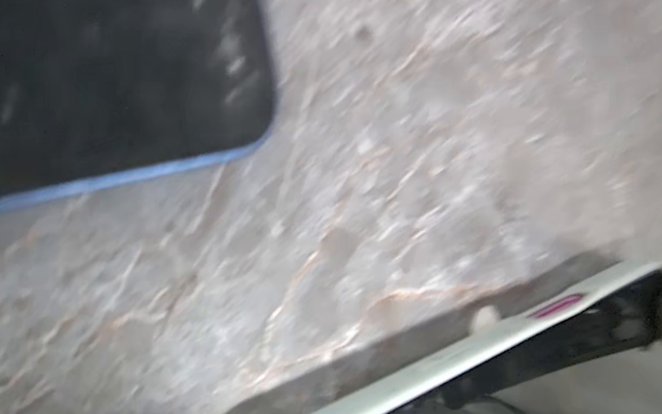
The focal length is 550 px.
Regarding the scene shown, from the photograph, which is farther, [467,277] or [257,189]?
[467,277]

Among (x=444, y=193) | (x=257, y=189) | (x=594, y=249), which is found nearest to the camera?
(x=257, y=189)

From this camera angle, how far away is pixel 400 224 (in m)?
0.128

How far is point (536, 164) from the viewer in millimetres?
154

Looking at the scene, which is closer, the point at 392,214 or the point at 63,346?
the point at 63,346

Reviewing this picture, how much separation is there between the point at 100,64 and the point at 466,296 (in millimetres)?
97

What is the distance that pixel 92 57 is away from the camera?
3.37 inches

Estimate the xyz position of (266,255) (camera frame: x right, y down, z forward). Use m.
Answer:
(-0.013, 0.010, 0.109)

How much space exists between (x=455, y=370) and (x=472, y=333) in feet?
0.066

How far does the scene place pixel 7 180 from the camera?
0.078 m

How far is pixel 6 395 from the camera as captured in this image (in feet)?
0.270

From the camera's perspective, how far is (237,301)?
0.105 meters

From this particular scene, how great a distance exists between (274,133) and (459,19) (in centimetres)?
5.7

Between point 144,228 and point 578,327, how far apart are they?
0.113 m

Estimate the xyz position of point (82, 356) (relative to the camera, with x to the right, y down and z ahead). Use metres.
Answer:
(-0.043, 0.024, 0.089)

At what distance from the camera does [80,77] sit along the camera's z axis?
0.277ft

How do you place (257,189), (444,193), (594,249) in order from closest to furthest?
1. (257,189)
2. (444,193)
3. (594,249)

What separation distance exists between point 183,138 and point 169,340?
1.36 inches

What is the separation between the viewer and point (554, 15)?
15.8cm

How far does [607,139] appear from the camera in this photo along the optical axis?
0.561 ft

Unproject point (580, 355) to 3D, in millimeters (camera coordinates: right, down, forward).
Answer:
(66, 38, 148)

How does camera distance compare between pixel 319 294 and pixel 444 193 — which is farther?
pixel 444 193

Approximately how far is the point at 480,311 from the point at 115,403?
0.299 ft
